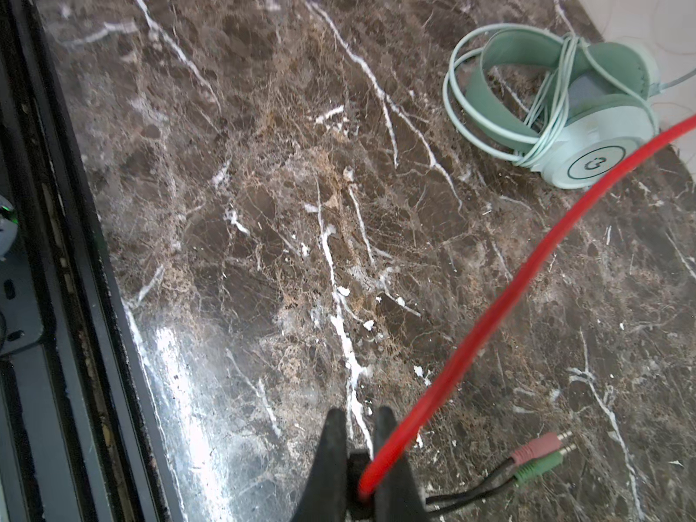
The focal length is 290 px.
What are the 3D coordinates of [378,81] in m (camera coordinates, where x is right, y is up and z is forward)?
(0.038, 0.204, 0.351)

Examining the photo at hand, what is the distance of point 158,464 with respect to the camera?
23.9 centimetres

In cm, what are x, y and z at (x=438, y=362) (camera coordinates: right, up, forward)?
(9.0, -9.3, 28.4)

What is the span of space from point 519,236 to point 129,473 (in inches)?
16.62

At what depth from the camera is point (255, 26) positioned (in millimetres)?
344

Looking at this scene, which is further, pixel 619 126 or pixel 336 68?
pixel 336 68

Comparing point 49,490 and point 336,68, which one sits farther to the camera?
point 336,68

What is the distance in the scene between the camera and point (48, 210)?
270 mm

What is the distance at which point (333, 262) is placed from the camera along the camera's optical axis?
0.292 meters

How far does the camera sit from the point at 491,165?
347mm

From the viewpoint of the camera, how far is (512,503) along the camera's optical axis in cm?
26.4

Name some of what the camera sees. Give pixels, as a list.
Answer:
- red cable (509, 289)

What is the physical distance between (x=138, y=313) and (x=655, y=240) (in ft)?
1.929

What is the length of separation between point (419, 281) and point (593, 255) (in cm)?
22.7

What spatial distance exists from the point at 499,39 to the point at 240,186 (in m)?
0.339

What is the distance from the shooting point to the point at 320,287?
285 mm

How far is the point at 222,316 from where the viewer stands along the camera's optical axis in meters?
0.268

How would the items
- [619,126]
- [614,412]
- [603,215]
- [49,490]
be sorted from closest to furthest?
[49,490], [619,126], [614,412], [603,215]
